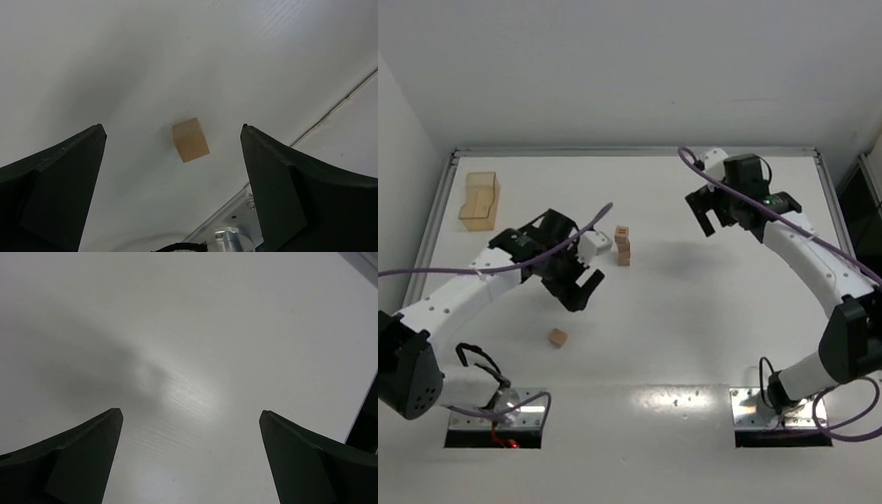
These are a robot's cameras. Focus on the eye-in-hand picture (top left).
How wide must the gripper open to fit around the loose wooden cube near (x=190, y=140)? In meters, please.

About 0.030 meters.

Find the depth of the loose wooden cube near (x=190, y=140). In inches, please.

About 9.9 inches.

